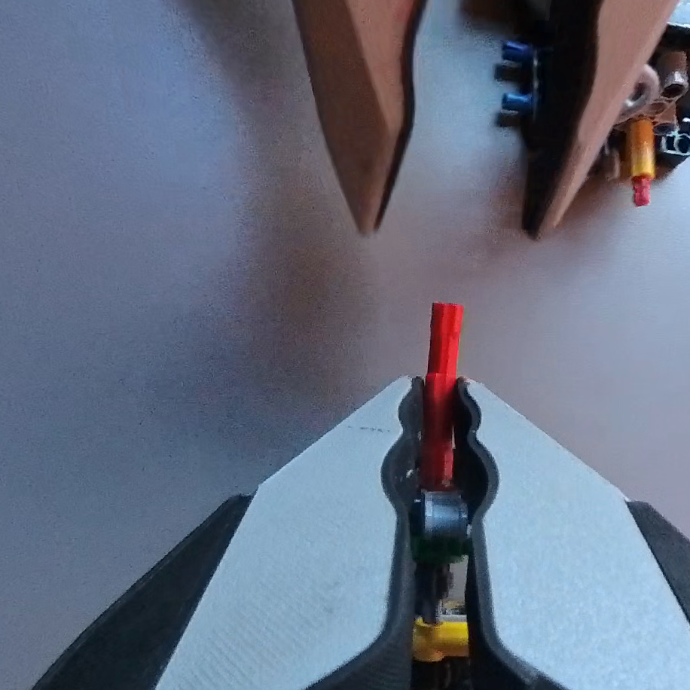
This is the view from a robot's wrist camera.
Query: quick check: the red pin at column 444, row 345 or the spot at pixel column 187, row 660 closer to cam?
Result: The spot at pixel column 187, row 660 is closer to the camera.
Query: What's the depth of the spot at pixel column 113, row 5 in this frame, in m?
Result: Depth: 0.195 meters.
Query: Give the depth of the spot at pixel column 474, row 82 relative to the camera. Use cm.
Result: It's about 20.1 centimeters away.
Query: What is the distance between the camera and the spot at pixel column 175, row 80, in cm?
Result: It's roughly 19.2 centimeters from the lens.
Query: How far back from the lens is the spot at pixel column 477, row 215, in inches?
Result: About 7.5 inches.
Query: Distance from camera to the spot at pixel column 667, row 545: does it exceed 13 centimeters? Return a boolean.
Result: False
